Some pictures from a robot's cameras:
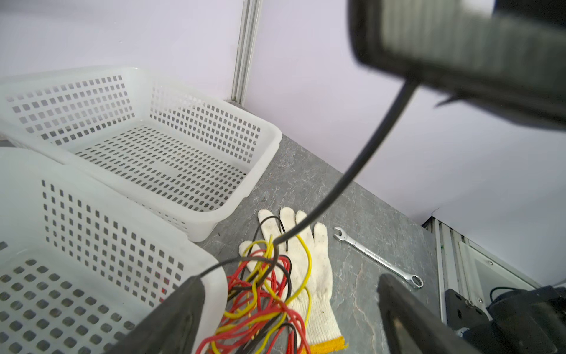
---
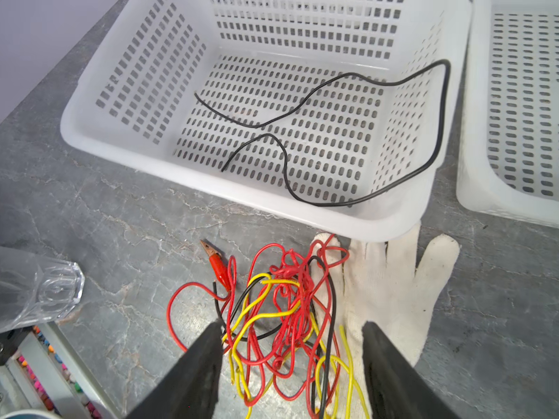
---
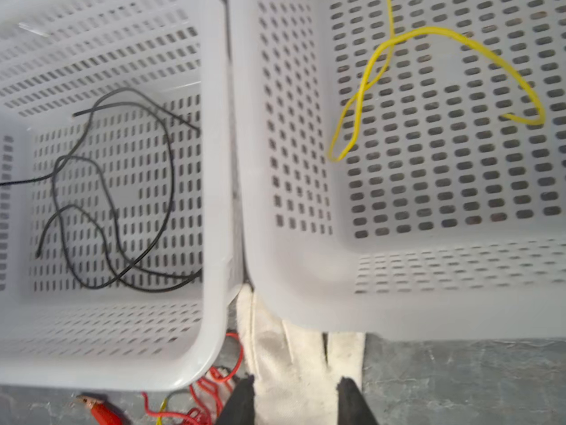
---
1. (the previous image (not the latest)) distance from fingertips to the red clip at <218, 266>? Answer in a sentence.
The separation between the fingertips and the red clip at <218, 266> measures 188 millimetres.
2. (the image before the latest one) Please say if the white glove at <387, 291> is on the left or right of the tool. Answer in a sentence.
With the gripper as reference, the white glove at <387, 291> sits to the right.
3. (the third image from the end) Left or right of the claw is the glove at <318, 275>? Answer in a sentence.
To reach the glove at <318, 275>, the hand has to go right.
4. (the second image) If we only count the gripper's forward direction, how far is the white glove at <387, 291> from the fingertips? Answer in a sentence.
The approach-axis offset between the TCP and the white glove at <387, 291> is 101 millimetres.
